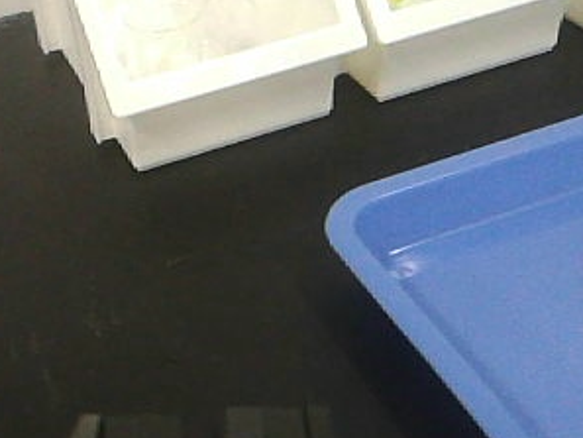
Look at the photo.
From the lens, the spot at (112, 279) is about 48.7 centimeters away.
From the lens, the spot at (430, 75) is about 61.2 centimeters away.
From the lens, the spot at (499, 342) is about 44.1 centimeters away.
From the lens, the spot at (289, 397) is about 42.3 centimeters away.
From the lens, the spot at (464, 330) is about 44.8 centimeters away.
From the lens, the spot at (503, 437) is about 36.2 centimeters away.
